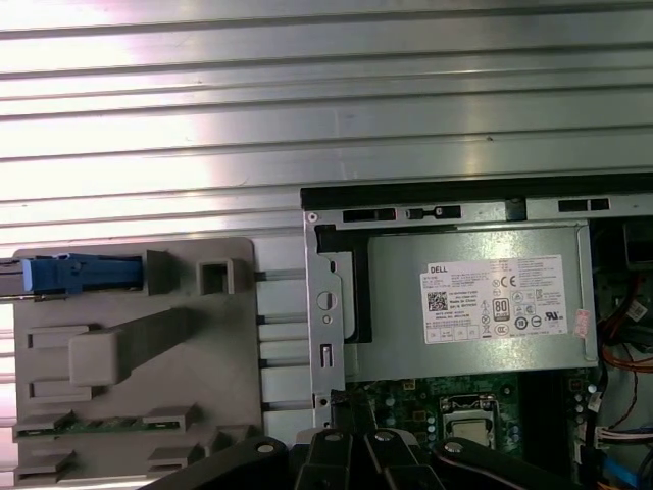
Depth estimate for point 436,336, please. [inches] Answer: Maybe 8.4 in.
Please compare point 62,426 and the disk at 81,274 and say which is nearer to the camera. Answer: It's the disk at 81,274.
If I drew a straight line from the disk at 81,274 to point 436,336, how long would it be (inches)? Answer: The distance is about 8.4 in.
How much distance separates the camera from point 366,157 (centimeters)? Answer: Looks like 37.6 cm.
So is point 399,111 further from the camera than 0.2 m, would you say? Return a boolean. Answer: true
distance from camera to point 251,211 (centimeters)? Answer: It's about 37.3 cm away.
